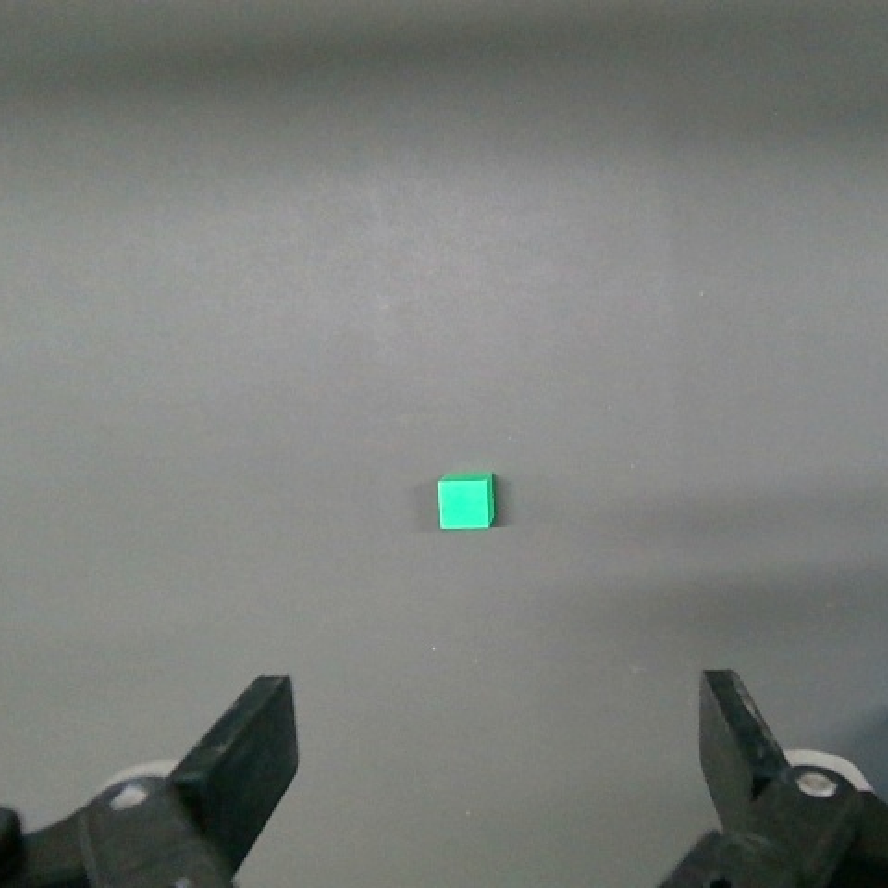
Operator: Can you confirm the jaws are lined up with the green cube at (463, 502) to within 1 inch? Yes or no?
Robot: No
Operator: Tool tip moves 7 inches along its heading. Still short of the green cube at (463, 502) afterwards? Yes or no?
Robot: Yes
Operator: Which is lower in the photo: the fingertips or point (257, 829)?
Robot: Point (257, 829)
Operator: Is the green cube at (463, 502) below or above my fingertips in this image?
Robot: Above
